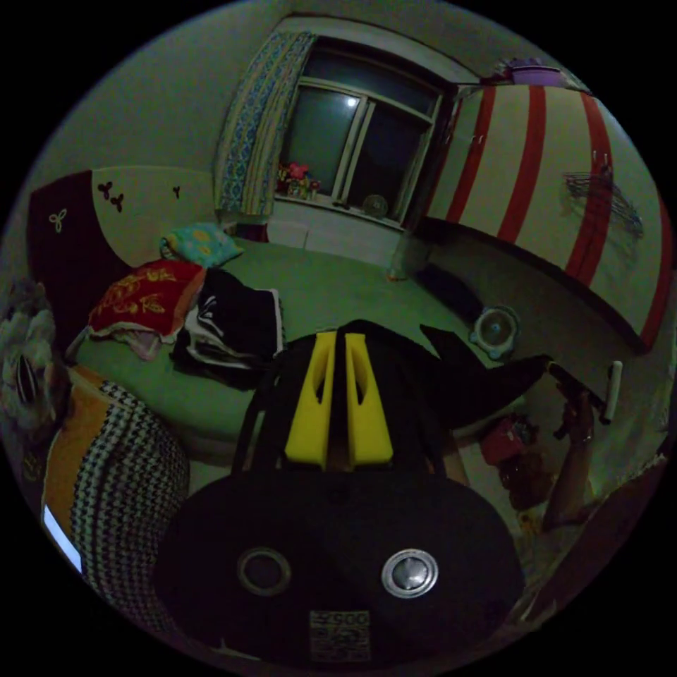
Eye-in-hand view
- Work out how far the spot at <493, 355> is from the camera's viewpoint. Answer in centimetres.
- ~133.7 cm
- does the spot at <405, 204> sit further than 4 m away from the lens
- no
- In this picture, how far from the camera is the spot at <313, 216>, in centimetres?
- ~217.6 cm
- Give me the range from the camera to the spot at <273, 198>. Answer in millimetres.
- ~1913 mm
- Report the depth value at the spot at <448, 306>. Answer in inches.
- ~82.9 in
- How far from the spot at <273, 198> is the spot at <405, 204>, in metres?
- ~1.758 m
